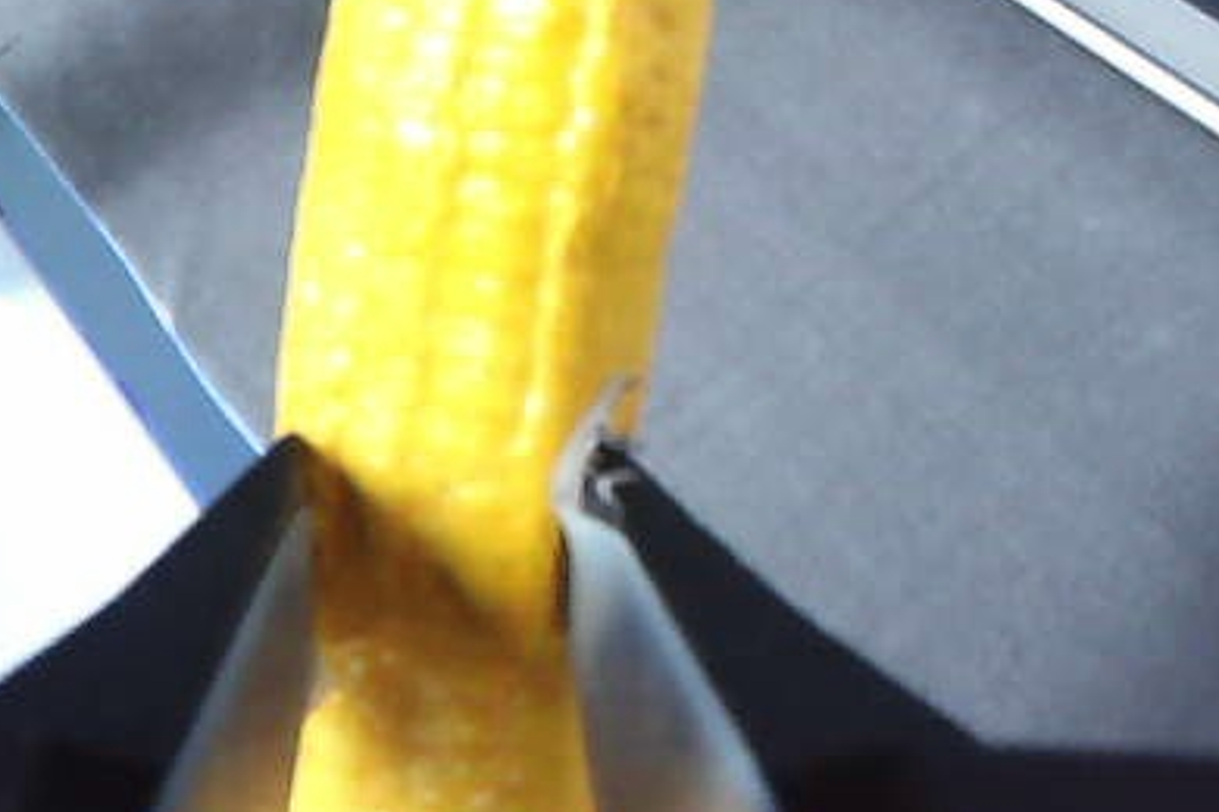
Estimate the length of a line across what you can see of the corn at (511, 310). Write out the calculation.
Actual span: about 3.3 cm
Edge pixels: (292, 284), (655, 328)
Span in pixels = sqrt((655 - 292)^2 + (328 - 284)^2) = 366 px
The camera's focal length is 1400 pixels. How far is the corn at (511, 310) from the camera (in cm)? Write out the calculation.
Distance from the camera = focal length * actual span / span in pixels = 1400 * 3.3 / 366 = 12.6 cm
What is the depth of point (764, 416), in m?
0.43
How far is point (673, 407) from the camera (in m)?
0.44
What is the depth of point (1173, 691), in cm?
36.9
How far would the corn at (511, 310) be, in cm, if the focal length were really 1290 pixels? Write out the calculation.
Distance from the camera = focal length * actual span / span in pixels = 1290 * 3.3 / 366 = 11.6 cm
